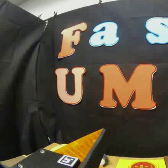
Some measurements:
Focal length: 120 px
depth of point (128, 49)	83.5 cm
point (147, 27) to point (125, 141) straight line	100.7 cm
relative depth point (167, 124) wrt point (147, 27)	-12.0 cm
